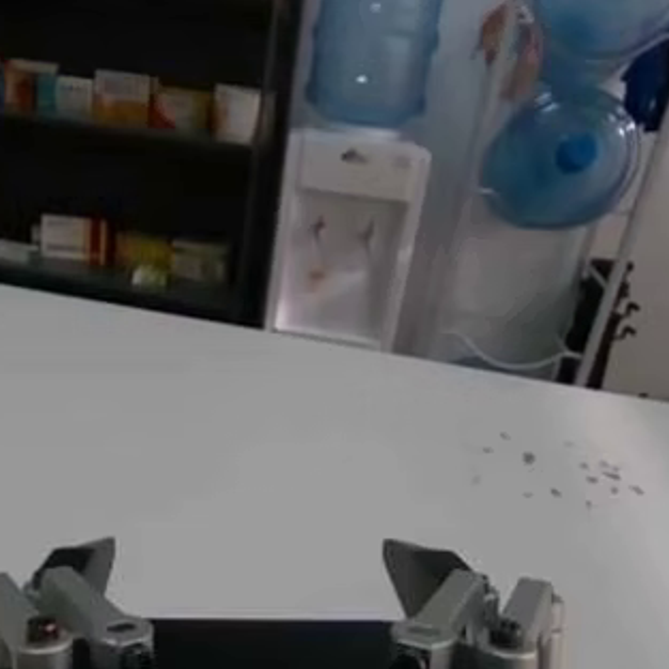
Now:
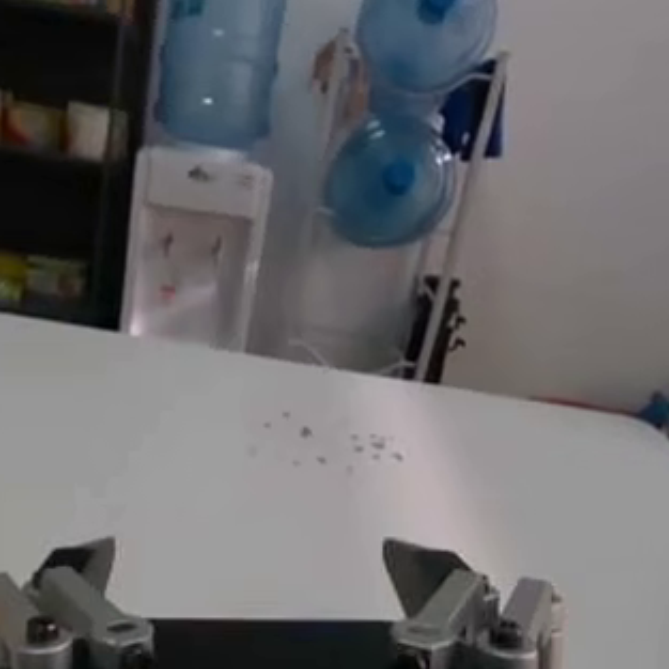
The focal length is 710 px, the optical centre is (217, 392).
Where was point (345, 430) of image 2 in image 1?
[564, 453]
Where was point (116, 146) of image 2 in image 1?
[265, 129]
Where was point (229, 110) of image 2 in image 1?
[385, 87]
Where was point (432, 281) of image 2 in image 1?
[603, 264]
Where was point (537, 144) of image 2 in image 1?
out of view
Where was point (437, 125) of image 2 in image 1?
[619, 93]
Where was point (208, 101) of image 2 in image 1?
[362, 80]
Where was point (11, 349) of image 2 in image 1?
[203, 357]
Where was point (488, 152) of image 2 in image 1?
out of view
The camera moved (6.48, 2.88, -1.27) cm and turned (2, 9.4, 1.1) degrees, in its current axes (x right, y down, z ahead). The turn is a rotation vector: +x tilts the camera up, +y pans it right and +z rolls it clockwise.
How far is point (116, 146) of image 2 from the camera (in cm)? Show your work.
Same point in image 1: (265, 129)
Lens distortion: small
Corrected for the turn = (265, 129) rotated by (-2, -9.4, -1.1) degrees = (144, 156)
Disparity in x = 144 - 116 = 28 px
Pixels from centre = 144 - 217 = -73 px
Depth = (focal length × move right - pixels from centre × move ahead) / disparity = (710 × 6.48 - (-73) × (-1.27)) / 28 = (4600.8 - 92.71) / 28 = 4508.09 / 28 = 161.0 cm
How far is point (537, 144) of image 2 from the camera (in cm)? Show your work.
Same point in image 1: out of view, so can't triangulate
Depth by eye ≈ 176.6 cm
